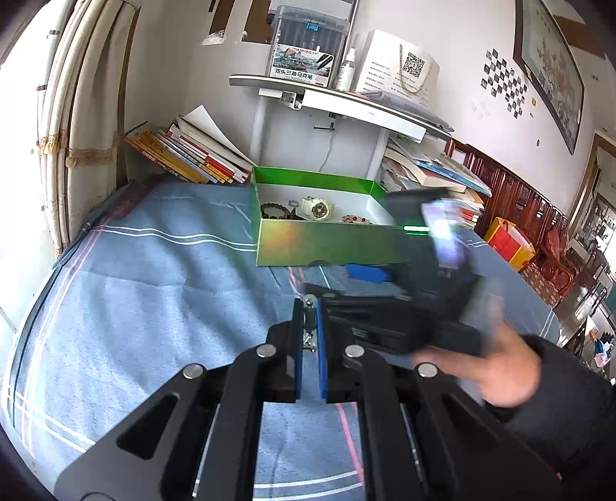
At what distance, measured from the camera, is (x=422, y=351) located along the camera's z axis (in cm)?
12.9

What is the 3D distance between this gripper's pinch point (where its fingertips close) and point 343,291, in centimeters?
18.4

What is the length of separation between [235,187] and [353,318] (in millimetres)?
421

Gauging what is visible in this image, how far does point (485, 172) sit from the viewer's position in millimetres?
815

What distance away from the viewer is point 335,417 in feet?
0.544

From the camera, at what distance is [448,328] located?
4.40 inches

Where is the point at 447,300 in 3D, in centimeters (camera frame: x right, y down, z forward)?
(8.3, 3.3, 12.0)

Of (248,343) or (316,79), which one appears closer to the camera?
(248,343)

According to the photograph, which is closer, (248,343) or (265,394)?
(265,394)

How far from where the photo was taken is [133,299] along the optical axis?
0.694 feet

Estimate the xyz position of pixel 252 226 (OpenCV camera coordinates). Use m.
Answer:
(-0.083, -0.028, 0.350)

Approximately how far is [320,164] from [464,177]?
41.7 cm

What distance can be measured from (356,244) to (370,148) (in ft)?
1.538

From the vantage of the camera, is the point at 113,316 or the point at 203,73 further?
the point at 203,73

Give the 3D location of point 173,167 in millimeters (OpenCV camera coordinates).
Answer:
(-291, -169, 436)

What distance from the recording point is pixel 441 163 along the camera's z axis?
0.486 meters

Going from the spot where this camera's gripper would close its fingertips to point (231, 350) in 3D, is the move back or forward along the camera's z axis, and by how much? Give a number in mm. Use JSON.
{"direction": "forward", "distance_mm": 71}

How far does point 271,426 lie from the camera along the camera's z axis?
14.9cm

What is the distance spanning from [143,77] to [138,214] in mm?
335

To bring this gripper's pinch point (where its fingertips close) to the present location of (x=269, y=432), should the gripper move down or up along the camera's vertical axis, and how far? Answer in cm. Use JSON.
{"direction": "down", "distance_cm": 11.6}

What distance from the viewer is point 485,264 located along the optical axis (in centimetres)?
45.7

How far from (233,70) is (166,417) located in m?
0.660

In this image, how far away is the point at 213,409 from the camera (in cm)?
6.1

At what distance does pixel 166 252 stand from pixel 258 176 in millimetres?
229

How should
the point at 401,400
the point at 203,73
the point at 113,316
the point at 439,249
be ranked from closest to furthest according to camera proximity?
the point at 401,400 → the point at 439,249 → the point at 113,316 → the point at 203,73

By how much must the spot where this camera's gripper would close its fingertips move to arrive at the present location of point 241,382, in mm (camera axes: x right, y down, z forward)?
(-19, 6, -71)

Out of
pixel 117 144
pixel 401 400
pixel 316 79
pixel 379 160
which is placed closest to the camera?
pixel 401 400
